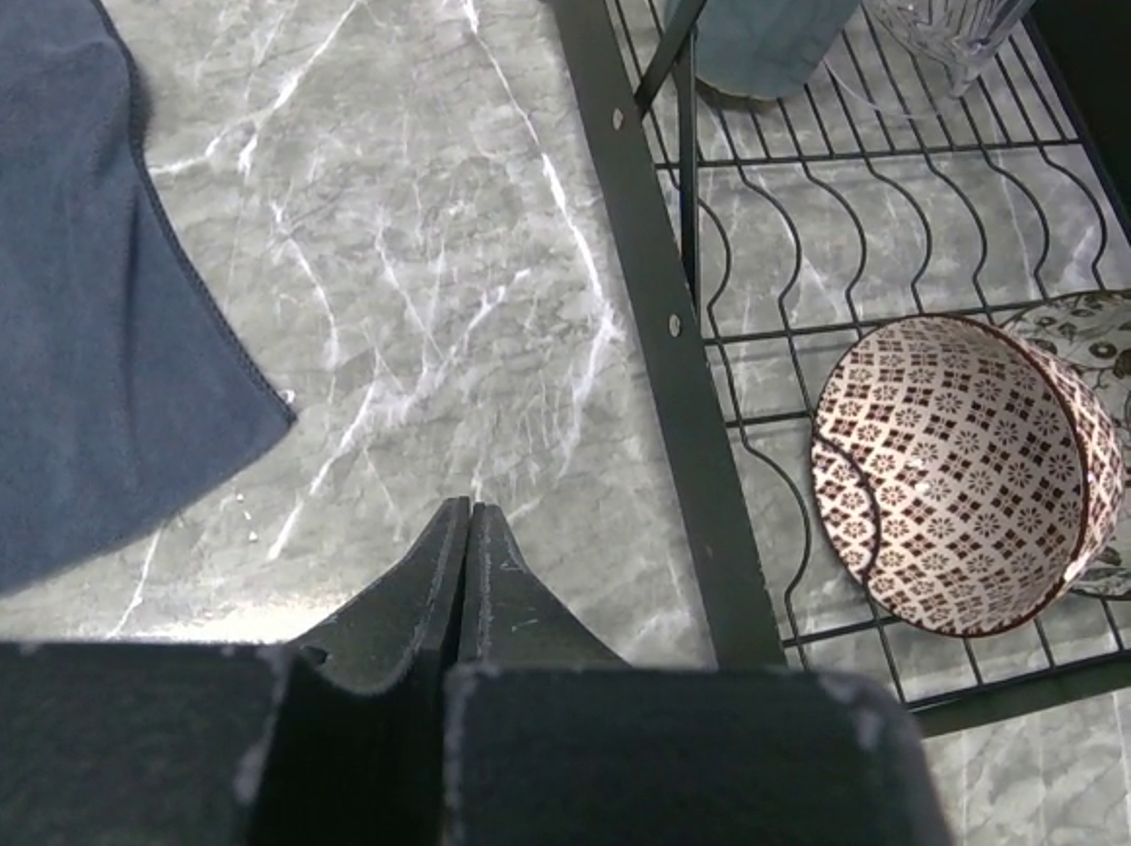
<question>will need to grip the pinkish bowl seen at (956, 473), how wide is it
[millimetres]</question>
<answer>The pinkish bowl seen at (956, 473): about 114 millimetres.</answer>
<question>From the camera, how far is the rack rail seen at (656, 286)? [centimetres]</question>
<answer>About 29.8 centimetres.</answer>
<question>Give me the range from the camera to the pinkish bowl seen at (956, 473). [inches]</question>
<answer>Maybe 12.3 inches.</answer>
